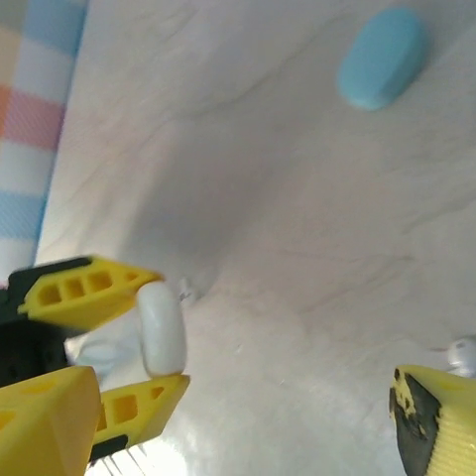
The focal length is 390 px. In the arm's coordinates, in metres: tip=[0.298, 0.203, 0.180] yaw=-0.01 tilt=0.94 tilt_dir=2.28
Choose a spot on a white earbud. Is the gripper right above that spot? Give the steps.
White earbud: pixel (465, 352)
Where the gripper would land: (448, 343)
Gap right in the image ≈ 0.009 m
Gap up in the image ≈ -0.004 m
Image right, in the arm's axes = (cos(yaw), sin(yaw)) = (cos(-0.01), sin(-0.01)) = (1.000, -0.010)
Image up, in the arm's axes = (-sin(yaw), cos(yaw)) = (0.010, 1.000)
Move = gap right × image right + gap up × image up = 0.009 × (1.000, -0.010) + (-0.004) × (0.010, 1.000) = (0.009, -0.004) m
Goal = tip + move = (0.298, 0.203) + (0.009, -0.004) = (0.307, 0.199) m
Length of the move = √(0.009² + (-0.004)²) = 0.010 m
Lined up (within 0.02 m)? 0.010 < 0.02, so yes
